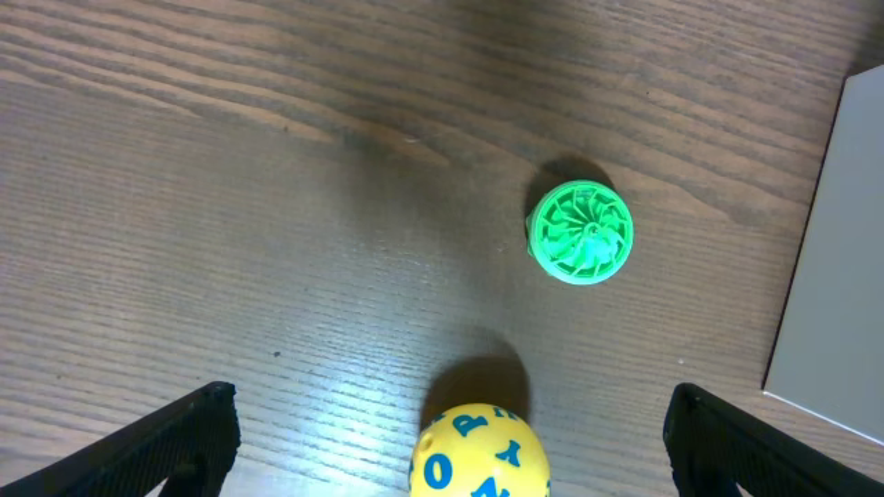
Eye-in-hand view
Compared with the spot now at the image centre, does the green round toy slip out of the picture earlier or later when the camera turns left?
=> earlier
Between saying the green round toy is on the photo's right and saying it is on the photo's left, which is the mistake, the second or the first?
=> the second
